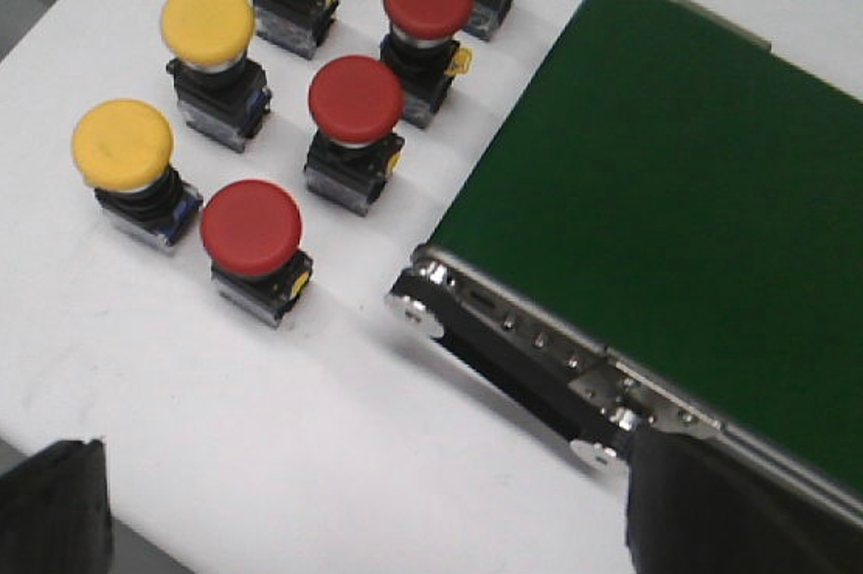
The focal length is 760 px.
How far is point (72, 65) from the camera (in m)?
0.384
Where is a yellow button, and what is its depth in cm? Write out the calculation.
Position in the image: (121, 140)
Endpoints: (72, 145), (173, 145)
Size in pixels = 173 - 72 = 101 px
True size ≈ 3.7 cm
Distance from the camera = focal length · true size / size in pixels = 760 · 3.7 / 101 = 27.8 cm
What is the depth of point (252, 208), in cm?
28.8
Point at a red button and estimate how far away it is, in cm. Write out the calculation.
Position in the image: (356, 93)
Endpoints: (309, 100), (402, 100)
Size in pixels = 402 - 309 = 93 px
True size ≈ 3.7 cm
Distance from the camera = focal length · true size / size in pixels = 760 · 3.7 / 93 = 30.2 cm
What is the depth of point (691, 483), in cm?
9.5
